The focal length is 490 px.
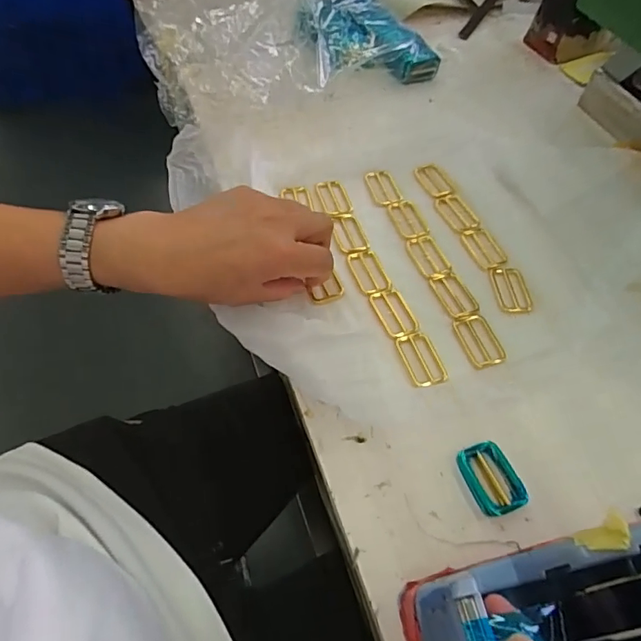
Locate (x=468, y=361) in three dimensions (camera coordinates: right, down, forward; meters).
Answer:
(0.126, 0.035, 0.416)

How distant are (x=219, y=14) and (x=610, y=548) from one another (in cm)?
61.5

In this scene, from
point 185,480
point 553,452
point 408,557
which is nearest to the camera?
point 408,557

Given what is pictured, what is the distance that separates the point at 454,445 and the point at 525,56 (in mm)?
590

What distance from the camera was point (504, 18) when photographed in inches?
29.13

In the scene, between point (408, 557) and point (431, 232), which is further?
point (431, 232)

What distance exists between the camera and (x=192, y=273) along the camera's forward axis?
365 mm

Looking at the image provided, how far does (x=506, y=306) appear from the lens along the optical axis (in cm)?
44.6

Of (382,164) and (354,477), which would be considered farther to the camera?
(382,164)

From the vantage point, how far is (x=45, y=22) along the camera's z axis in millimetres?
1702

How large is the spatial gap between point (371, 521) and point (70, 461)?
282mm

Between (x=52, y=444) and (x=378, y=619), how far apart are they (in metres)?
0.339

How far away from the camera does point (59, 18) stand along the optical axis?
170.7 centimetres

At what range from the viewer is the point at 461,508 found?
1.143ft

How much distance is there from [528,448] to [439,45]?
1.933 ft

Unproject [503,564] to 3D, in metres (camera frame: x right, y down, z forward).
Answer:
(0.106, 0.141, 0.283)

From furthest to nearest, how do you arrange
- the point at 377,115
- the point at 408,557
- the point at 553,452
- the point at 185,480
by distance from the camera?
the point at 377,115 > the point at 185,480 > the point at 553,452 > the point at 408,557

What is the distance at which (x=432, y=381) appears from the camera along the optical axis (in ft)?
1.315

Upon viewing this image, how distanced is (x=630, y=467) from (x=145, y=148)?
2.064m

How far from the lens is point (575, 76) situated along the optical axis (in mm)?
675

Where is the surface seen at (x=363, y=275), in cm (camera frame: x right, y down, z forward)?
(4.2, -4.3, 46.8)

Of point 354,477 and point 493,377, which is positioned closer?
point 354,477

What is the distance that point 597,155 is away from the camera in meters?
0.473
